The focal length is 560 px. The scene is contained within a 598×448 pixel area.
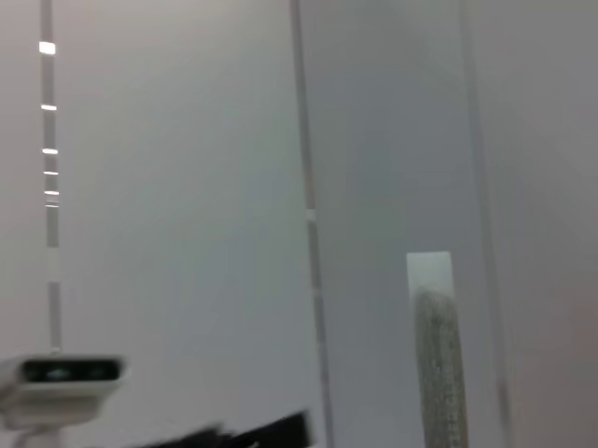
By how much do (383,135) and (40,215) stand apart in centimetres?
49.1

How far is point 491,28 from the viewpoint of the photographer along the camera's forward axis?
605 millimetres

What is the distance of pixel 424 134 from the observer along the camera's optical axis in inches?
27.88

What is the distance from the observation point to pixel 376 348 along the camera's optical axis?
822mm

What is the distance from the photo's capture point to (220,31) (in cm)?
93.2

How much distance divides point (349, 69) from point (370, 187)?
192mm

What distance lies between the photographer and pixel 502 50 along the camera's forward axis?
59.2cm

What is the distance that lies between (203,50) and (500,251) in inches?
22.75

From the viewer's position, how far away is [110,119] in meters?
0.85

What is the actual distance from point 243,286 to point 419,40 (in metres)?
0.45

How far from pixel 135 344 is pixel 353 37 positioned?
56.2 centimetres

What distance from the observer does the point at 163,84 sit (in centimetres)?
88.5

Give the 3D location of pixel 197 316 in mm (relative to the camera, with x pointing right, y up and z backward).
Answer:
(-166, -140, -873)

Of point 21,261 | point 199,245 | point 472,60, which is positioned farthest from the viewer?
point 199,245

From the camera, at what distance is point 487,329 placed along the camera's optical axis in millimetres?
617

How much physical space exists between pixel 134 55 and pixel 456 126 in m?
0.51

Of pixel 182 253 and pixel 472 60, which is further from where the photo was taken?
pixel 182 253

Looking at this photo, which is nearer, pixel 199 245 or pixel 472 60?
pixel 472 60

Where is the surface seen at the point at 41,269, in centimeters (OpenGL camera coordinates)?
(-36.5, -6.0, -79.1)

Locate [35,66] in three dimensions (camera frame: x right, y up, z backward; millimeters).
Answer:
(-384, 226, -811)

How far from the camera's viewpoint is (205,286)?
88.1 centimetres

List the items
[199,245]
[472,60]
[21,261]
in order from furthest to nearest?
[199,245], [21,261], [472,60]

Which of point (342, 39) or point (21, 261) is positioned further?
point (342, 39)
